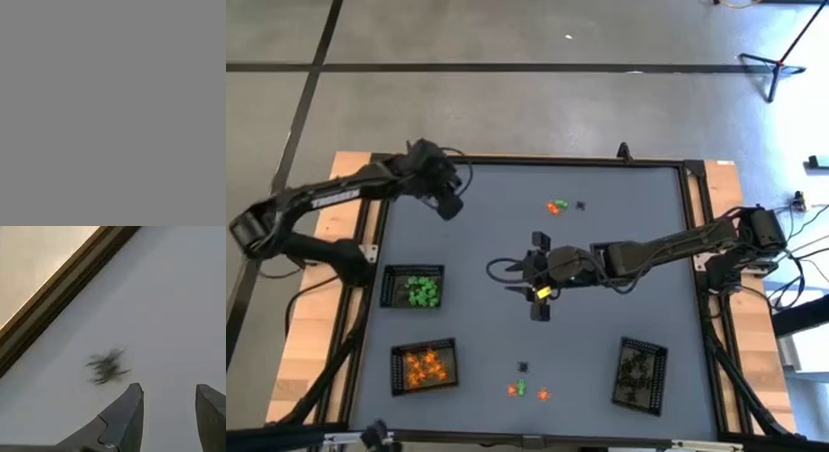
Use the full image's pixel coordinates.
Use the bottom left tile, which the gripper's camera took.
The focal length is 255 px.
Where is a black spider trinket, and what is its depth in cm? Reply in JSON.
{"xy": [107, 368], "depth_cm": 21.6}
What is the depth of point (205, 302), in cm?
22.1
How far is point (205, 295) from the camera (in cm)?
22.3
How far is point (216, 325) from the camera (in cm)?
21.5
